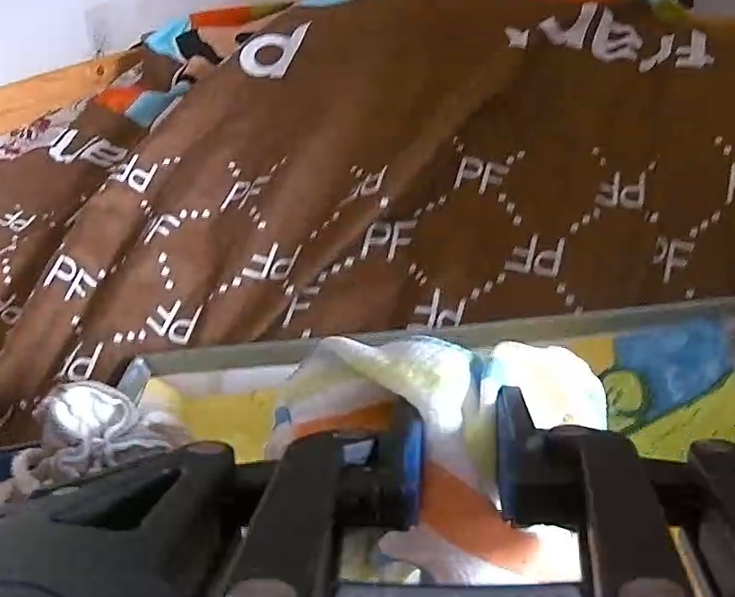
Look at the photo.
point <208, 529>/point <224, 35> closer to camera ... point <208, 529>
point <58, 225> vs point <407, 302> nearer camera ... point <407, 302>
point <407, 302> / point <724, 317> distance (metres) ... 0.185
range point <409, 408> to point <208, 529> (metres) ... 0.060
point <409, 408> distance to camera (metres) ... 0.129
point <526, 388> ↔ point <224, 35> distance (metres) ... 0.838
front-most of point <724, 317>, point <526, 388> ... point <526, 388>
